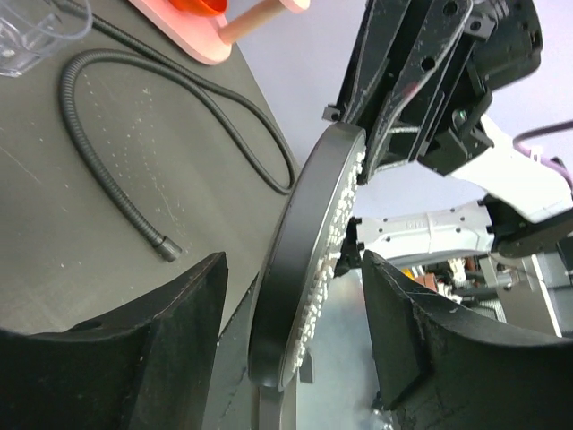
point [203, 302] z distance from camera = 11 cm.
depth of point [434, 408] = 8 cm.
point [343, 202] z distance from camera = 15 cm.
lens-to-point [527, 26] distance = 25 cm.
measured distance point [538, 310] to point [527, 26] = 98 cm.
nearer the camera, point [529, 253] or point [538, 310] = Point [529, 253].
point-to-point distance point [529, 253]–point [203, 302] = 53 cm.
